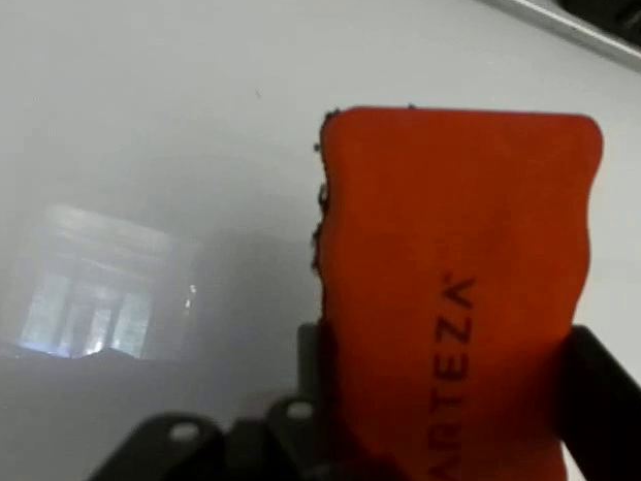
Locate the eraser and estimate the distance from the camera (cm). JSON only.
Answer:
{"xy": [461, 320], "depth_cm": 15.0}

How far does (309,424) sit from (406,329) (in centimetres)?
3.8

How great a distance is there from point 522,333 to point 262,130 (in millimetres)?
127

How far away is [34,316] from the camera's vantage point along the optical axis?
0.225 meters

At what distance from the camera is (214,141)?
24.5 cm

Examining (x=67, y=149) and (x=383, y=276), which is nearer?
(x=383, y=276)

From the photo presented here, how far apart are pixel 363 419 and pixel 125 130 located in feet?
0.429

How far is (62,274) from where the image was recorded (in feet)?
0.749

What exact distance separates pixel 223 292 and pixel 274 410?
0.403ft

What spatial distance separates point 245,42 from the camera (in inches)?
9.85

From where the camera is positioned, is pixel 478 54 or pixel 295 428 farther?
pixel 478 54

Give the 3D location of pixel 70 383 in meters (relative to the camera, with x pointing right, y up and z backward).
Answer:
(-0.076, -0.044, -0.227)

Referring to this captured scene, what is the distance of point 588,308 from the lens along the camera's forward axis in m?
0.288

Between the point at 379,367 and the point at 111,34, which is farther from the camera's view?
the point at 111,34

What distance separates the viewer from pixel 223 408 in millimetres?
242

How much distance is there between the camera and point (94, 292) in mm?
231

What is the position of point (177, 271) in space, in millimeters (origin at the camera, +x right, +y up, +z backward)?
(-46, -10, -239)

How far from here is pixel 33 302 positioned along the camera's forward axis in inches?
8.88
